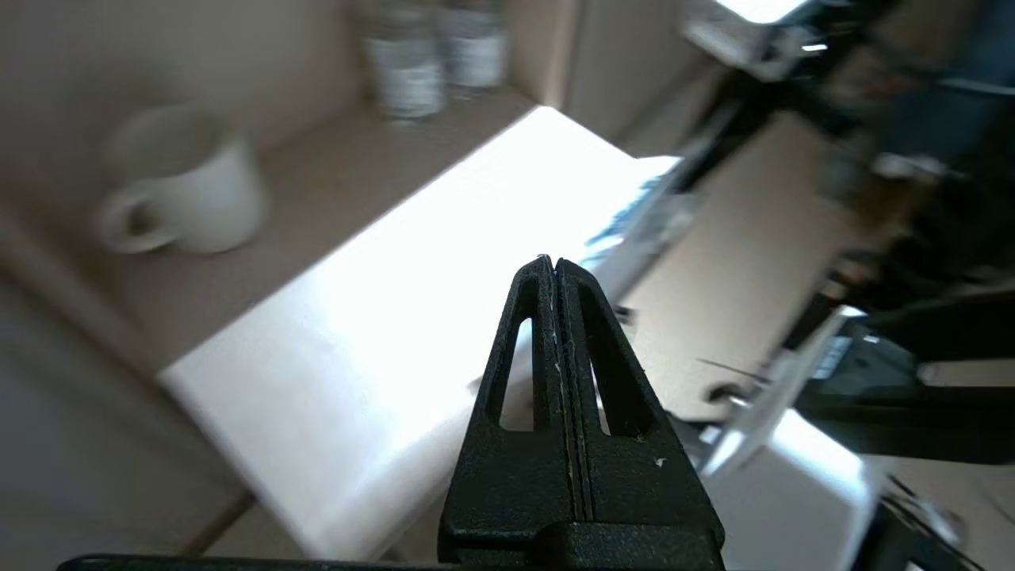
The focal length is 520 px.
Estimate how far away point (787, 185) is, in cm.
160.2
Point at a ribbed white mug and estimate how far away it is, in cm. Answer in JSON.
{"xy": [185, 195], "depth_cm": 41.1}
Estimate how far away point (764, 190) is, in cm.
158.6
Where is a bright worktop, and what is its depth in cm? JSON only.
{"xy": [334, 340], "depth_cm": 42.2}
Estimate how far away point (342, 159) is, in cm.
52.7
